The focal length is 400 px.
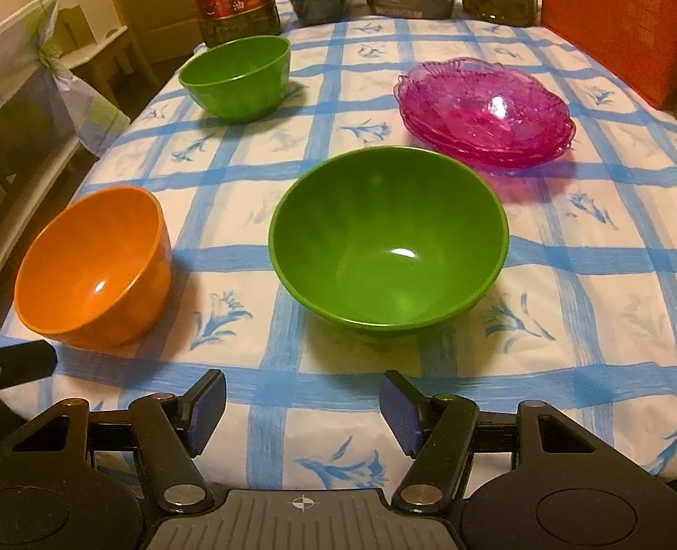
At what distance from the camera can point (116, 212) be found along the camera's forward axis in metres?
0.33

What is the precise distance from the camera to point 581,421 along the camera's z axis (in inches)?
8.77

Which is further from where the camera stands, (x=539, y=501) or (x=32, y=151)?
(x=32, y=151)

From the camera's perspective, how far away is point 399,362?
27.3cm

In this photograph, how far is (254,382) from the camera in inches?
10.86

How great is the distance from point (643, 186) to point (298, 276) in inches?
14.87

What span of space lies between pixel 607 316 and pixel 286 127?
15.56 inches

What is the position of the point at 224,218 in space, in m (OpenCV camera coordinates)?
(-0.111, -0.056, 0.381)

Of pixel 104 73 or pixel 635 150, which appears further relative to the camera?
pixel 104 73

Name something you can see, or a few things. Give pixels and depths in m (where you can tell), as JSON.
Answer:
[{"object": "green bowl", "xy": [387, 238], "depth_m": 0.315}, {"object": "orange bowl", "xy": [96, 267], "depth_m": 0.338}, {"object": "blue-checked tablecloth", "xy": [601, 286], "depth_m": 0.280}, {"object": "red bag", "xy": [620, 0]}]

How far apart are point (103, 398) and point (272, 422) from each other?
0.15 metres

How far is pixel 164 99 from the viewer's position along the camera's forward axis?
1.921 ft

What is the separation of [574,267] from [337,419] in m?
0.23

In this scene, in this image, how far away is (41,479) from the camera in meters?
0.05

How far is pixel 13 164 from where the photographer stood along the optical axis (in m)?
1.02

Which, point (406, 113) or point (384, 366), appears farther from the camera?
point (406, 113)

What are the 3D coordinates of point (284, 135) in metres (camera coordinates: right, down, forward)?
(-0.061, -0.164, 0.453)

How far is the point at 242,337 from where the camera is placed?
30.0 centimetres
